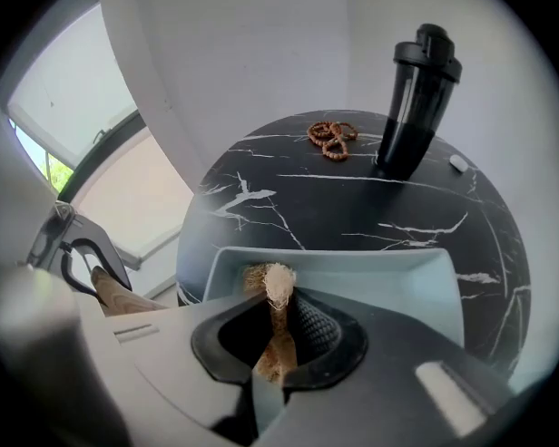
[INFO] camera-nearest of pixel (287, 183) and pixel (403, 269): pixel (403, 269)
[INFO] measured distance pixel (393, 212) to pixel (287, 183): 14.9 centimetres
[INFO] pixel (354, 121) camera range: 32.0 centimetres
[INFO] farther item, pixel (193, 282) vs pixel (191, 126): pixel (191, 126)
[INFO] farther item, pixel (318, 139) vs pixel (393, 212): pixel (318, 139)
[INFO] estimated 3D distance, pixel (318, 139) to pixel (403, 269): 27.8 centimetres
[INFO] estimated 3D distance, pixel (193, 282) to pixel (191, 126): 55.1 centimetres
